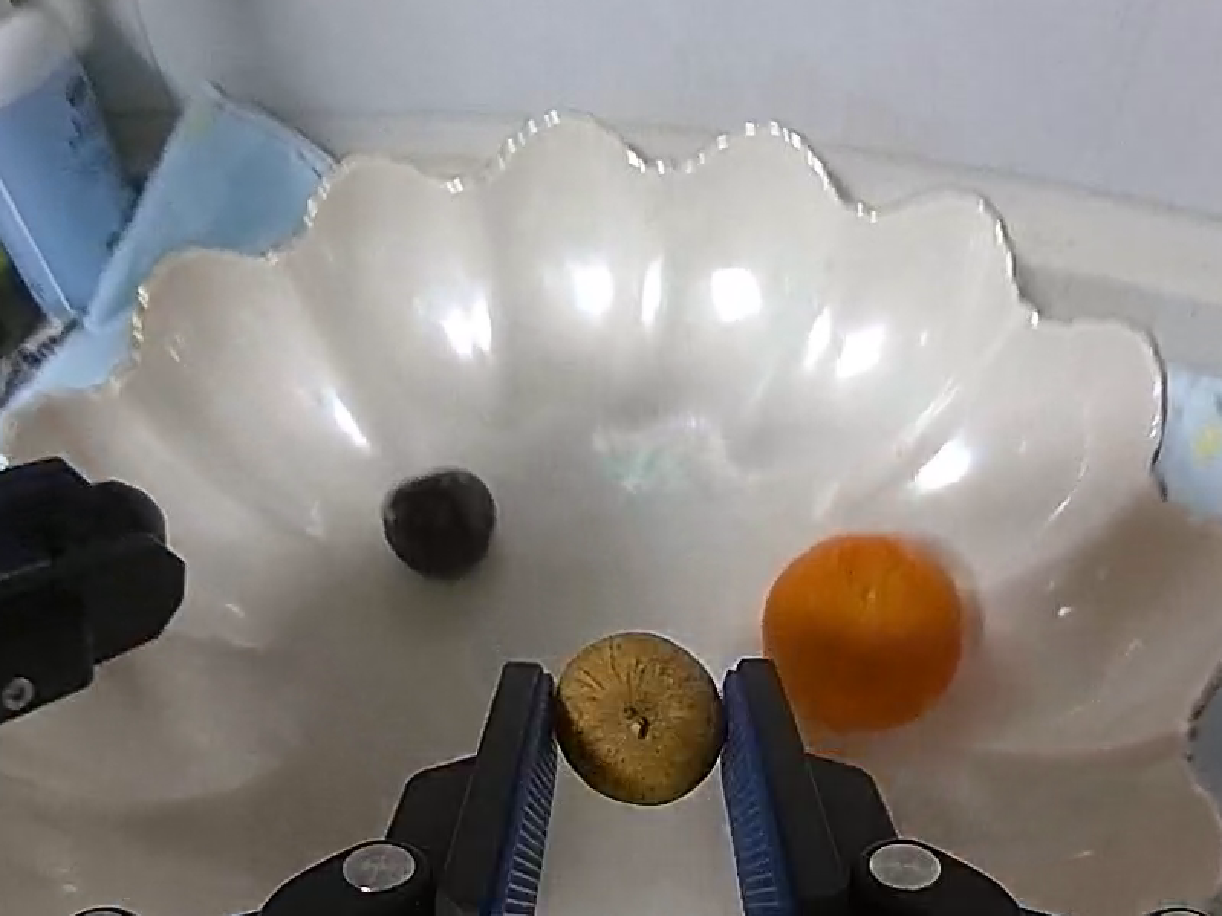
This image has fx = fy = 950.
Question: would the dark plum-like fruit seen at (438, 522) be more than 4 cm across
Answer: no

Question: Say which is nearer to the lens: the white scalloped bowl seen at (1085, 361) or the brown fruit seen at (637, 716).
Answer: brown fruit

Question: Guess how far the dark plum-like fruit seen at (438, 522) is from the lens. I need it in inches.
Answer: 9.1

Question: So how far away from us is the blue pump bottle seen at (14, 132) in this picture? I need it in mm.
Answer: 267

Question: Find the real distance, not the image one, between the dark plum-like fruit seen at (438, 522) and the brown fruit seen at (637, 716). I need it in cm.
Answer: 12.9

